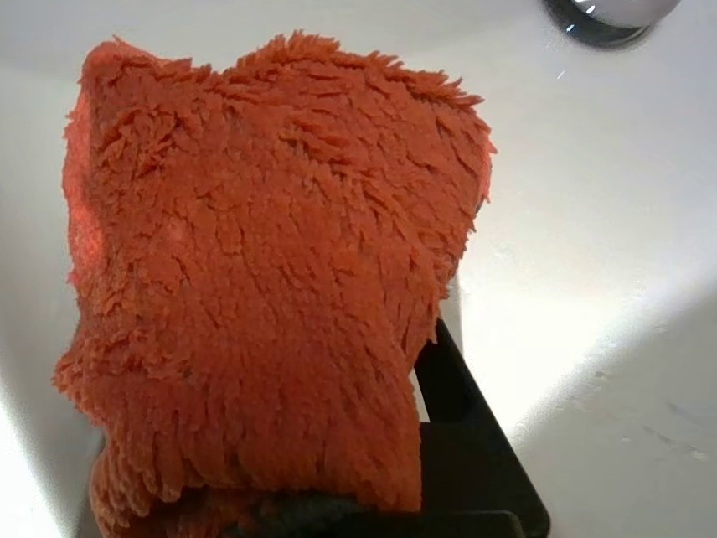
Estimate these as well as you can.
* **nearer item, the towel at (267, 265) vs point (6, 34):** The towel at (267, 265)
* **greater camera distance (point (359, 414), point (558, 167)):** Point (558, 167)
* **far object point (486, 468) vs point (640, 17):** Point (640, 17)
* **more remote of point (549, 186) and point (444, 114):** Point (549, 186)
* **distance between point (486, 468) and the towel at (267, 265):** 4.3 cm
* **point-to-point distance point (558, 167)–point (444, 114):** 21.2 cm
